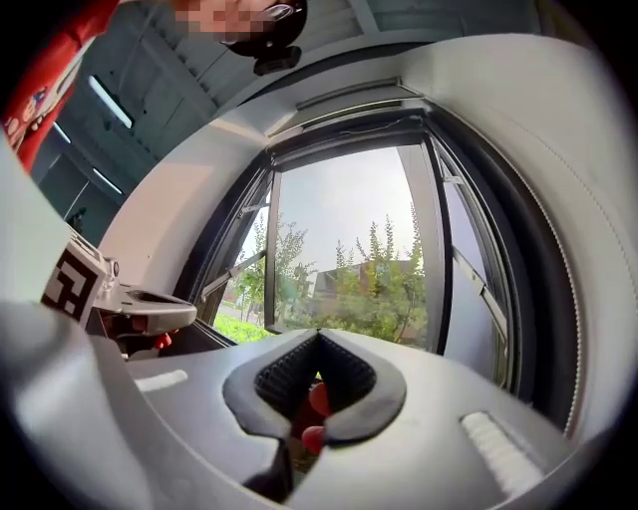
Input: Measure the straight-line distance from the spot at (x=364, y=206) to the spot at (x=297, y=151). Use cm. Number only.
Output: 38.7
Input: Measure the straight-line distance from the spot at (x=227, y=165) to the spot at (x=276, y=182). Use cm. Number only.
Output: 24.1
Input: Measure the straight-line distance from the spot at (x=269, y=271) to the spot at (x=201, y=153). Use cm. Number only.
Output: 50.9
